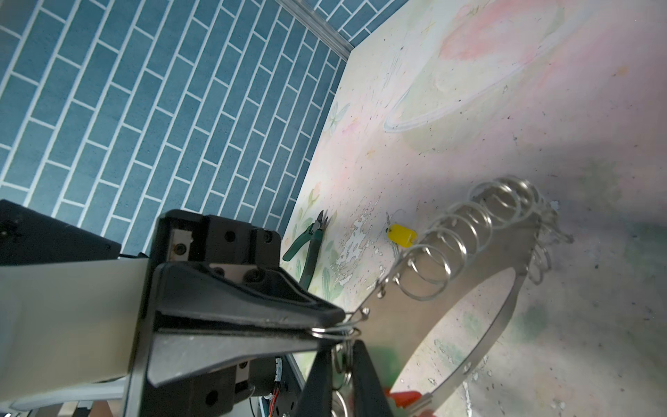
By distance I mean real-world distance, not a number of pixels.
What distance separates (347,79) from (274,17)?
25.2 cm

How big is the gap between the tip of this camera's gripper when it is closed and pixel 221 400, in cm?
7.0

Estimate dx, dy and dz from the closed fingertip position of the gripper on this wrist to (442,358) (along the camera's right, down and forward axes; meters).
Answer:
(0.095, 0.070, 0.120)

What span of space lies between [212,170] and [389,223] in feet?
1.669

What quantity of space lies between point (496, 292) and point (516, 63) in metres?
0.225

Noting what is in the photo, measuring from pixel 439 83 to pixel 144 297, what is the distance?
393 mm

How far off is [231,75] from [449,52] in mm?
526

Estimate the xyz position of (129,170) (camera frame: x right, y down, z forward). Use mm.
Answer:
(-479, -103, 536)

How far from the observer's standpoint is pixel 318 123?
2.414 feet

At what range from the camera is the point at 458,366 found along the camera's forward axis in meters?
0.202

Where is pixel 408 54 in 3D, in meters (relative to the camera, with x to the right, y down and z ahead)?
(0.126, -0.281, 0.431)

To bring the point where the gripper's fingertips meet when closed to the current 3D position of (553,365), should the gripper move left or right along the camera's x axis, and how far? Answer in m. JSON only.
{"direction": "right", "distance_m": 0.144}

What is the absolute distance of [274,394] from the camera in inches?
15.83

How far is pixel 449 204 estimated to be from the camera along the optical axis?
260 millimetres

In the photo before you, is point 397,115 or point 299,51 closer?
point 397,115

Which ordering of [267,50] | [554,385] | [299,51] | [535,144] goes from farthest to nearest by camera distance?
[299,51]
[267,50]
[535,144]
[554,385]

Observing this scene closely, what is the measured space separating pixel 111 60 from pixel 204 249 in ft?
2.137

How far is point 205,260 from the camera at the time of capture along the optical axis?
117 millimetres

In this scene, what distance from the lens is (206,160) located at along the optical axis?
0.606 m

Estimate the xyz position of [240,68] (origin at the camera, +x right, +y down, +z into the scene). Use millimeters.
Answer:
(-258, -365, 615)

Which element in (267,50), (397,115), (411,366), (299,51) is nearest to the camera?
(411,366)

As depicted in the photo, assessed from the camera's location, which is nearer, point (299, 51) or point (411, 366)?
point (411, 366)

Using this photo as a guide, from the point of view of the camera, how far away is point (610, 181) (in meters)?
0.163

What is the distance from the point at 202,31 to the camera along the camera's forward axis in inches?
22.23

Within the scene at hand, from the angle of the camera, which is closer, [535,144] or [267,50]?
[535,144]

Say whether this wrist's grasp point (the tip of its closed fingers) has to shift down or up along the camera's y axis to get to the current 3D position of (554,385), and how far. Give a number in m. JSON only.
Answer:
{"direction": "down", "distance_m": 0.052}

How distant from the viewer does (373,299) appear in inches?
3.76
